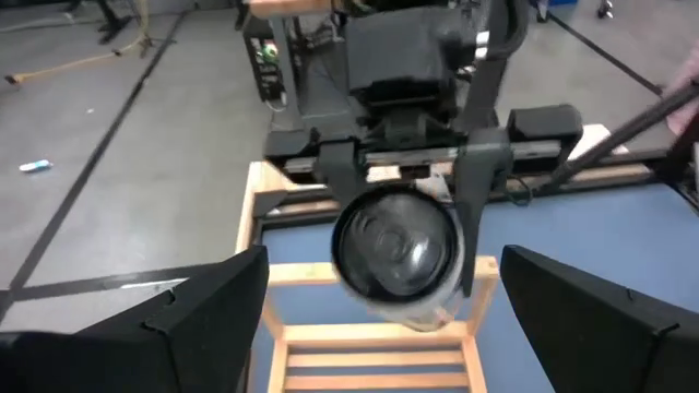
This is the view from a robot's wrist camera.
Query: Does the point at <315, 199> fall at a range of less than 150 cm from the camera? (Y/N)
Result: Y.
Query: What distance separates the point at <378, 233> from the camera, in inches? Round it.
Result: 6 in.
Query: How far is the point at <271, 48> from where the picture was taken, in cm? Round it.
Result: 218 cm.
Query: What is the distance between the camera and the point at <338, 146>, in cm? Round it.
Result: 22 cm.
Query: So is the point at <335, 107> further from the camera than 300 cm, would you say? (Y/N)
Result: N.
